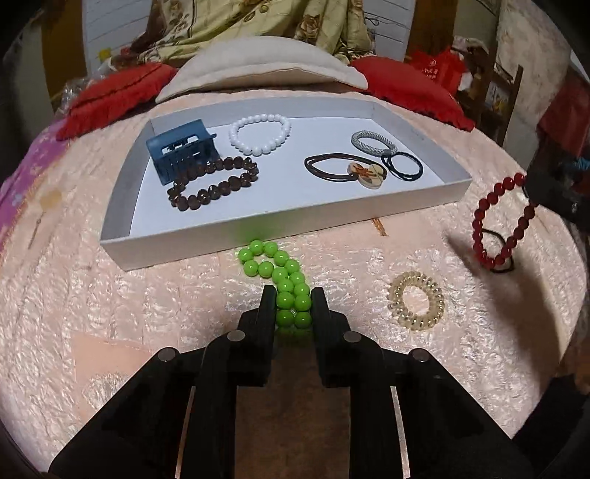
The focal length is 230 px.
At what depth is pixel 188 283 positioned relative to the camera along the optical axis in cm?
12.8

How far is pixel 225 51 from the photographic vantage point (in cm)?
33.1

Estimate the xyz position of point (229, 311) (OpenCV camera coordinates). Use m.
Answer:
(-0.035, 0.039, 0.120)

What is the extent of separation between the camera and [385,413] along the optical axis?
4.4cm

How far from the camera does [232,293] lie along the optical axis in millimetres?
128

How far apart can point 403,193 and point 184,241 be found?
155 mm

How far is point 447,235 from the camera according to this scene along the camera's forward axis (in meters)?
0.169

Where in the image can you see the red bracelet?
[494, 228]

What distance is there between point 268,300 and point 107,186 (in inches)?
8.46

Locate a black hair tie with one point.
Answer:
[507,269]

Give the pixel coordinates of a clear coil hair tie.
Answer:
(417, 300)

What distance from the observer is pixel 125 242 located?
109mm

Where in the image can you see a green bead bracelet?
[280,273]

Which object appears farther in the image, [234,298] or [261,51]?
[261,51]

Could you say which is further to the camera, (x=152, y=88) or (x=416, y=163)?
(x=152, y=88)

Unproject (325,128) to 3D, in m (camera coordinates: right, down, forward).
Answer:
(0.043, -0.146, 0.266)

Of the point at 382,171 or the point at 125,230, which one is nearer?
the point at 125,230

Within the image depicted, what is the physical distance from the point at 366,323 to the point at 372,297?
0.017 metres

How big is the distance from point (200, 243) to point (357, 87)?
0.441 m

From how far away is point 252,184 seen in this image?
18.5 centimetres

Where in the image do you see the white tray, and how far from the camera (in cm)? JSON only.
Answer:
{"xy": [295, 221], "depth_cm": 14.3}

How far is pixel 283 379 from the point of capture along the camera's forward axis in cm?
9.9
